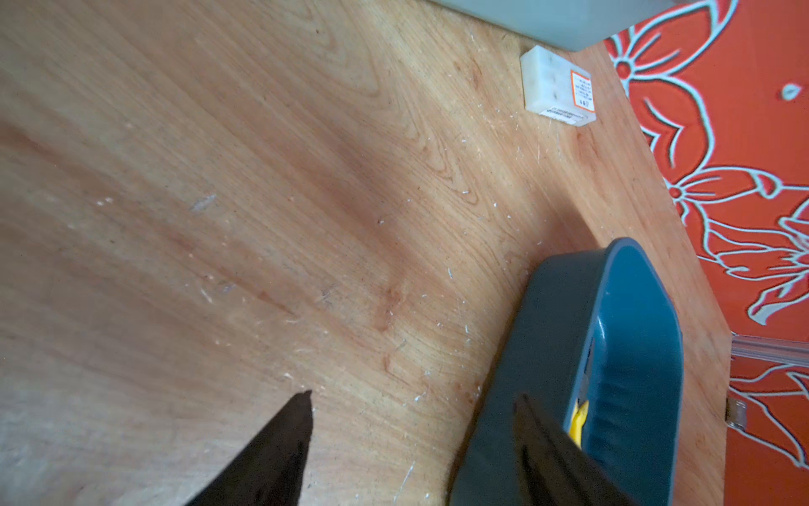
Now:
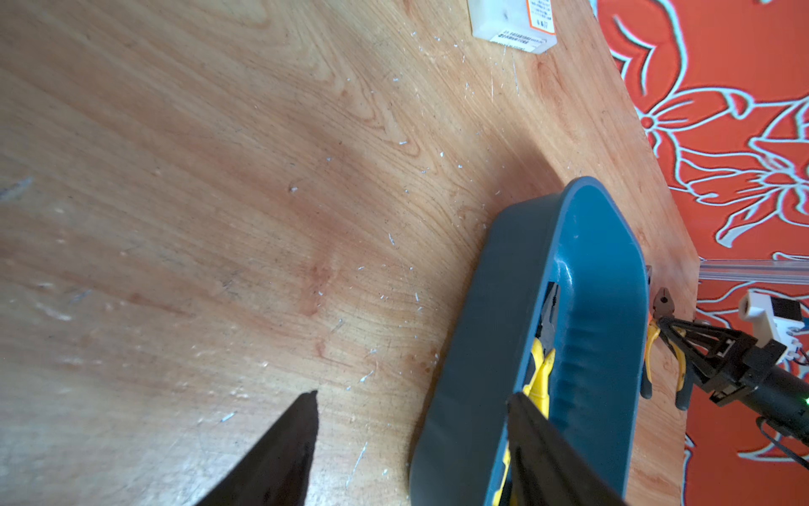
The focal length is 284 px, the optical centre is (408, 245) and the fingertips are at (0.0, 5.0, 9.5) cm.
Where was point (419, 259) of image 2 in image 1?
[470, 295]
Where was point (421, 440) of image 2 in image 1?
[463, 470]
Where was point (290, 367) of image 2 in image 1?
[361, 375]
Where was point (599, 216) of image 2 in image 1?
[636, 276]
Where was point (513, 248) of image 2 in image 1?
[557, 294]
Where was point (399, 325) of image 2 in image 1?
[450, 353]
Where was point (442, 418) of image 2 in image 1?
[486, 448]
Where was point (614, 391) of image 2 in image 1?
[649, 453]
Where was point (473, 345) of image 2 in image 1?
[517, 381]
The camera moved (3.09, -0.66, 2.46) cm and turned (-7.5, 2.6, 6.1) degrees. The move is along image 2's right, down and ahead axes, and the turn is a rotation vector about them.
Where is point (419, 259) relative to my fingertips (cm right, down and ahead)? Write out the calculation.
In image 1: (470, 295)
Lens distortion: small
With the camera's turn undone = (470, 295) rotated by (7.5, -2.6, -6.1) degrees = (459, 251)
Parallax in x = 459 - 419 = 40 px
Pixels from centre = 459 - 408 = 51 px
Depth = (focal length · move right - pixels from centre · move ahead) / parallax = (284 · 3.09 - 51 · 2.46) / 40 = (877.56 - 125.46) / 40 = 752.1 / 40 = 18.8 cm
Right of the camera = (x - centre x) · depth / focal length = (419 - 408) · 18.8 / 284 = 0.7 cm
Down from the camera = (y - centre y) · depth / focal length = (259 - 245) · 18.8 / 284 = 0.9 cm
From the fingertips = (right, down, depth) - fingertips = (0.7, 0.9, 18.8) - (0.0, 5.0, 9.5) = (0.7, -4.1, 9.3) cm
Would closing now pinch that exact spot? no
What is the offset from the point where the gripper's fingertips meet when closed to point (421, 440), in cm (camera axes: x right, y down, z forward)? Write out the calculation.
In image 1: (463, 470)
Lens distortion: small
With the camera's turn undone = (463, 470) rotated by (7.5, -2.6, -6.1) degrees = (465, 408)
Parallax in x = 465 - 421 = 44 px
Pixels from centre = 465 - 408 = 57 px
Depth = (focal length · move right - pixels from centre · move ahead) / parallax = (284 · 3.09 - 57 · 2.46) / 44 = (877.56 - 140.22) / 44 = 737.34 / 44 = 16.8 cm
Right of the camera ≈ 0.8 cm
Down from the camera ≈ 10.8 cm
From the fingertips = (right, down, depth) - fingertips = (0.8, 10.8, 16.8) - (0.0, 5.0, 9.5) = (0.8, 5.8, 7.3) cm
Would closing now pinch that exact spot? no
